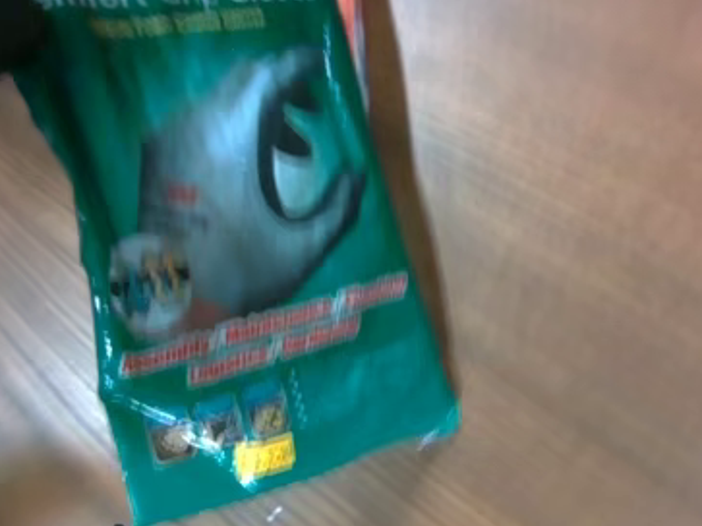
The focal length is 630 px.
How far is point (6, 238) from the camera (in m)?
0.383
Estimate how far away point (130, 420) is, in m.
0.221
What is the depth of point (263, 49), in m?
0.240
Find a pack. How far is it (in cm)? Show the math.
Location: (192, 86)
Endpoints: (82, 259), (381, 179)
Span in pixels = √((381 - 82)² + (259 - 179)²) = 310 px
Actual span ≈ 11.9 cm
Distance = focal length · actual span / span in pixels = 630 · 11.9 / 310 = 24.2 cm
